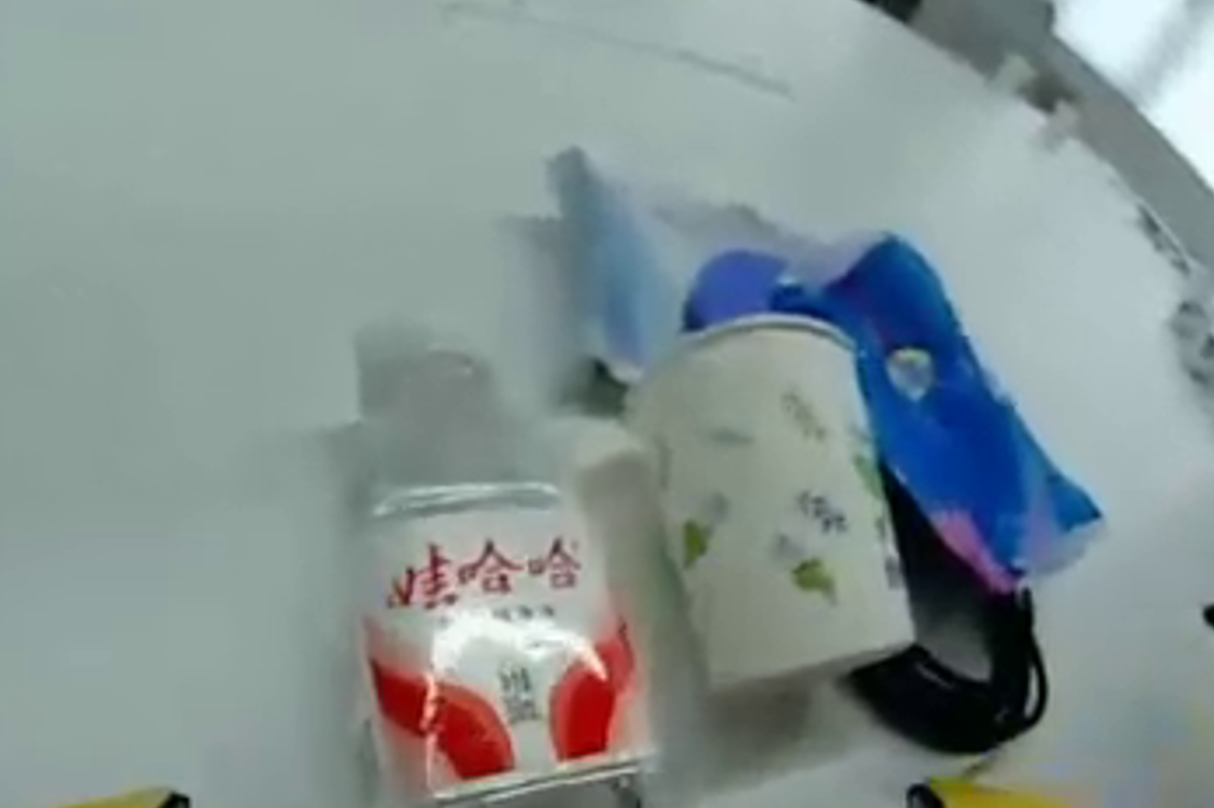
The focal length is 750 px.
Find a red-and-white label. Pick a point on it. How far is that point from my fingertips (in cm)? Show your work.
Where the fingertips would meet: at (512, 770), depth ≈ 12.4 cm
Red-and-white label: at (498, 634), depth ≈ 11.9 cm
Forward = object depth - fingertip depth = 11.9 - 12.4 = -0.5 cm
Right of the fingertips ≈ -0.2 cm
Down from the fingertips ≈ -2.6 cm
Total distance = √(forward² + right² + down²) = √((-0.5)² + (-0.2)² + (-2.6)²) = 2.7 cm
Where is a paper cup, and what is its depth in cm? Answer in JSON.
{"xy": [753, 428], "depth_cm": 16.5}
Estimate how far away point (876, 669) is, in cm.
19.9
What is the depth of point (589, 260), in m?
0.239
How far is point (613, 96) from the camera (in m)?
0.374
